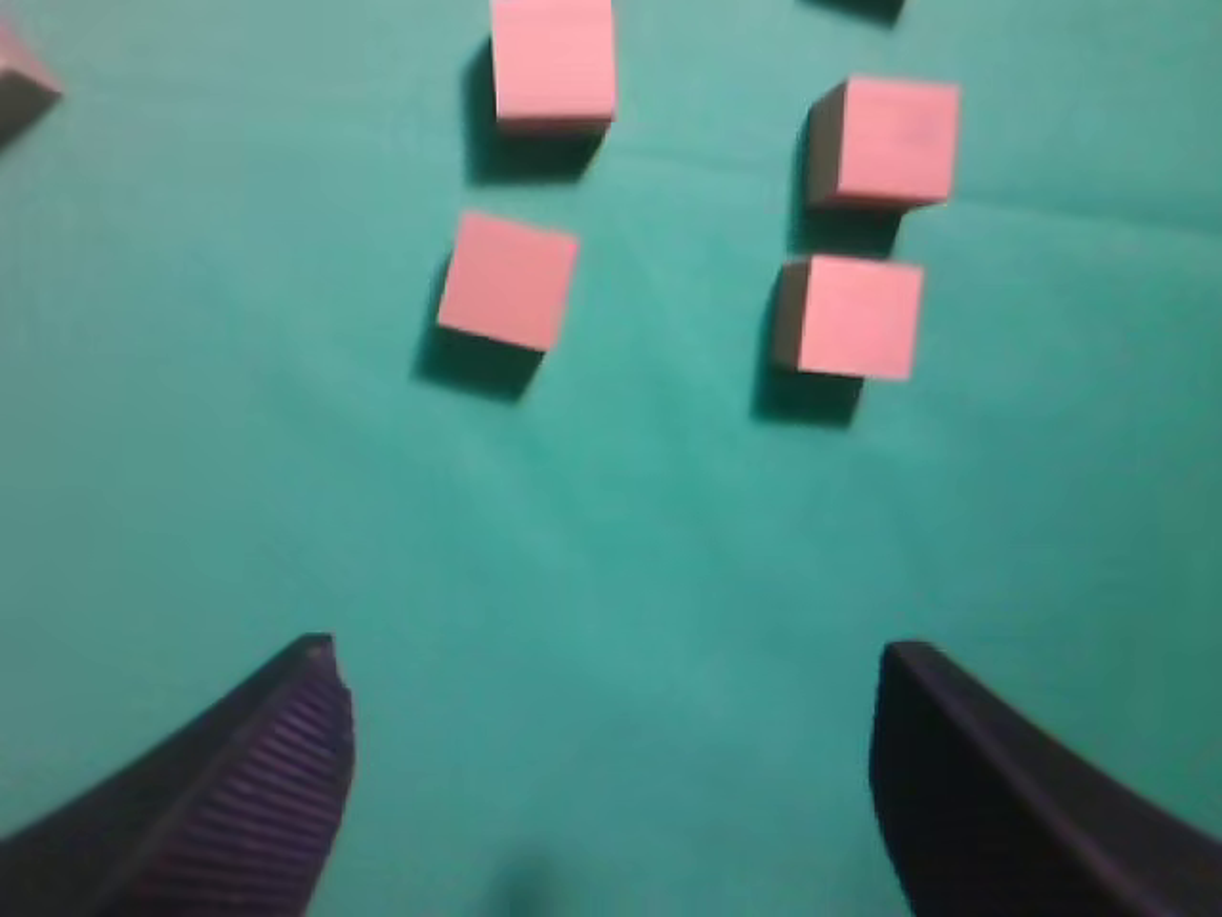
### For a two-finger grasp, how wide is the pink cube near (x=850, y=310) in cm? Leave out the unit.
3.7

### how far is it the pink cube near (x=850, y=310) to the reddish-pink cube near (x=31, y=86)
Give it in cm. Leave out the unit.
21.3

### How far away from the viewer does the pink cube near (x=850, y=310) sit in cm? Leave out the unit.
24.5

